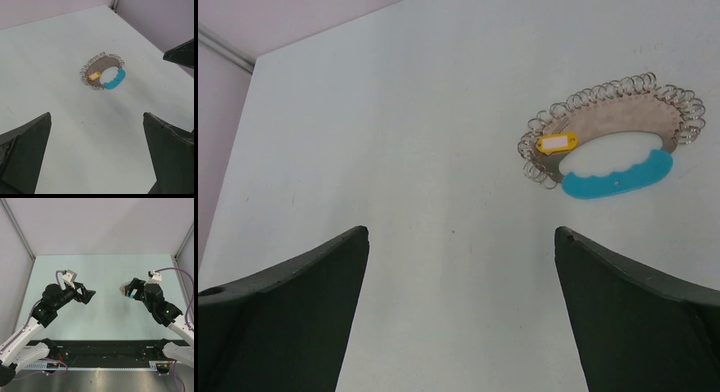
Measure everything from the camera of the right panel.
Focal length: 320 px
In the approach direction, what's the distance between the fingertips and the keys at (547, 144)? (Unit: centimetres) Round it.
22 centimetres

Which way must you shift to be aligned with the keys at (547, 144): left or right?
right

